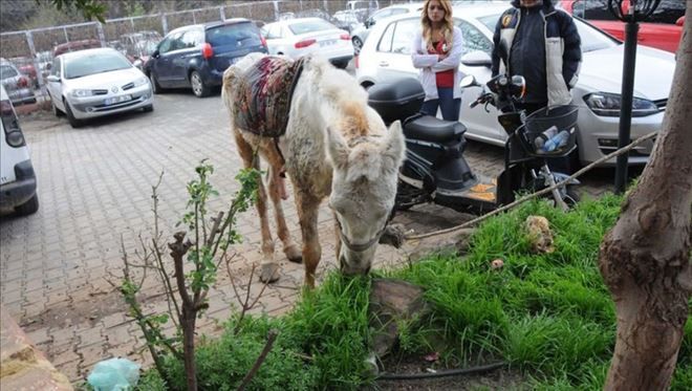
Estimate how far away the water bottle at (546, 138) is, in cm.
441.4
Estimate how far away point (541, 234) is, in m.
4.020
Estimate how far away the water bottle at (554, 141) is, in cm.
439.5
